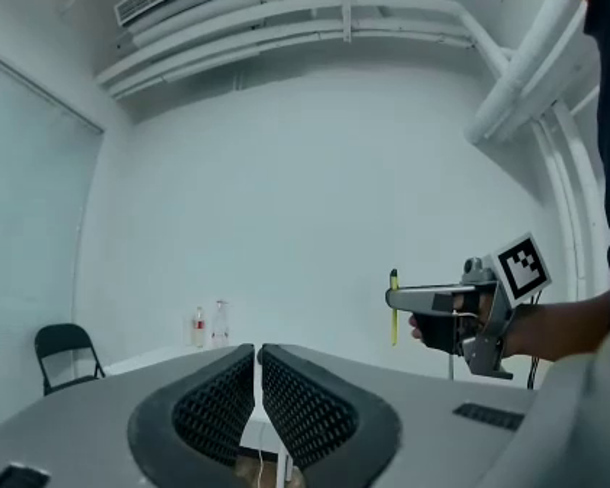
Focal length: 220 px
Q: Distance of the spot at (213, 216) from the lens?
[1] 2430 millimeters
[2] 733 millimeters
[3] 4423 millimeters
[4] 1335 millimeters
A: 4
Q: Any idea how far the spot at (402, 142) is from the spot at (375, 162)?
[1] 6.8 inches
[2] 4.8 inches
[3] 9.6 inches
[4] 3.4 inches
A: 3
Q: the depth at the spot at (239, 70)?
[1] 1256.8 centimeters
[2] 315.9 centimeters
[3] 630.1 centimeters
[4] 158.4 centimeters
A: 4
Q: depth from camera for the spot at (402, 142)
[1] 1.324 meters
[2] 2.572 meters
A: 1
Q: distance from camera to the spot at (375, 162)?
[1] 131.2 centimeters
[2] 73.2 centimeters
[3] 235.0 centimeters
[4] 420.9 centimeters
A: 1
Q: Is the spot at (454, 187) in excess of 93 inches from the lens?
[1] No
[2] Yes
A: 1
